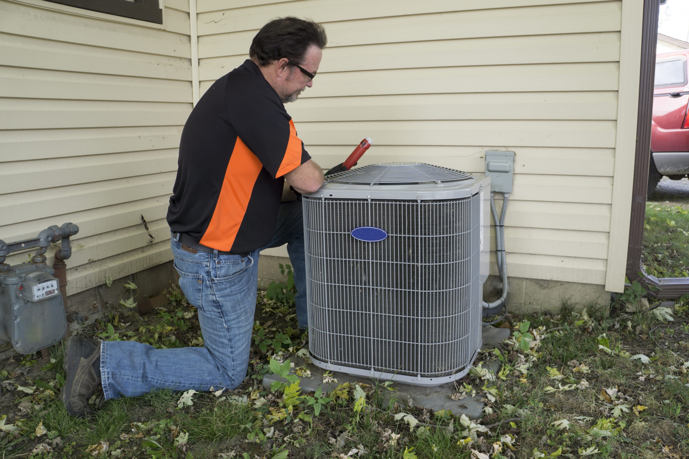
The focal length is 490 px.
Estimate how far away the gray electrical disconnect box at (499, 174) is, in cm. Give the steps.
Endpoints: (499, 151), (499, 192)
Physical size: about 25.9 cm
Apparent size = 192 - 151 = 41 px
Distance from the camera = focal length * physical size / apparent size = 490 * 25.9 / 41 = 309.5 cm
